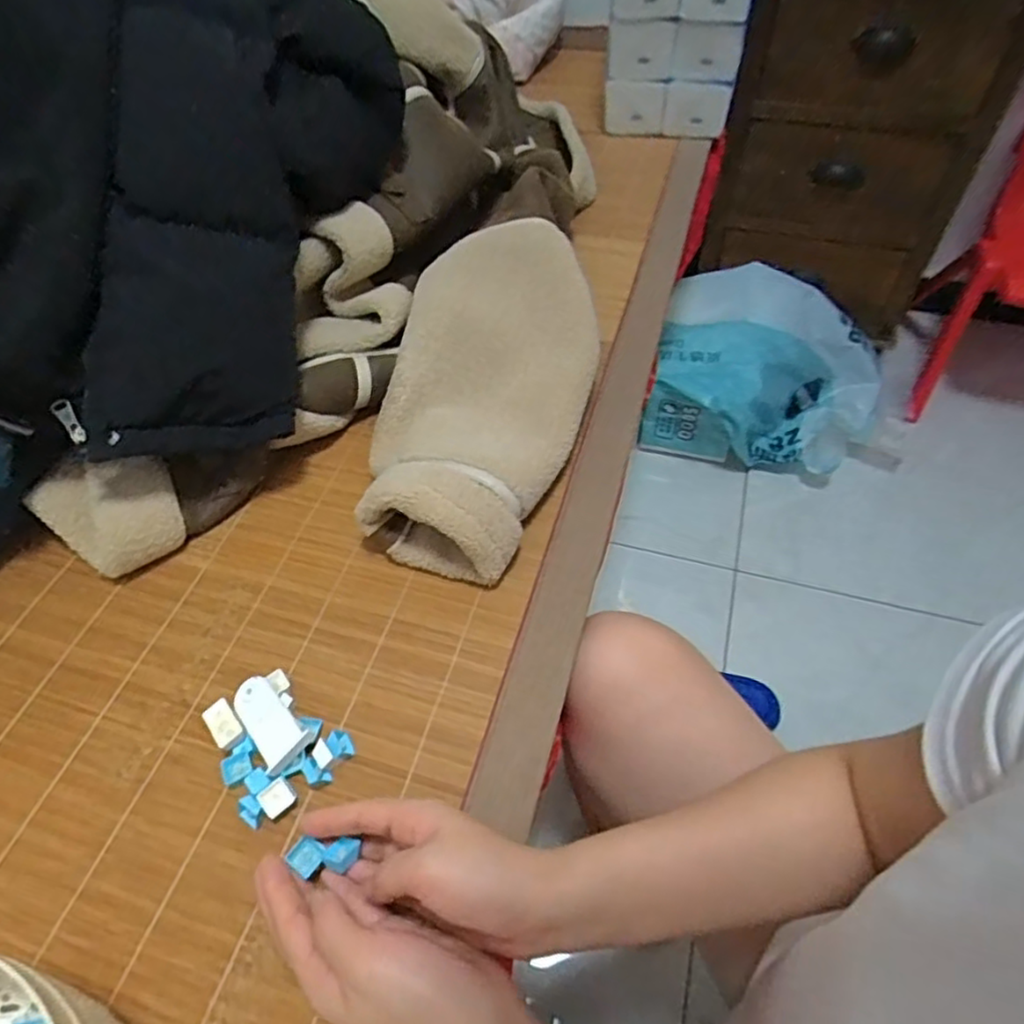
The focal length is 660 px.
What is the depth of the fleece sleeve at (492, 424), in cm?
60.5
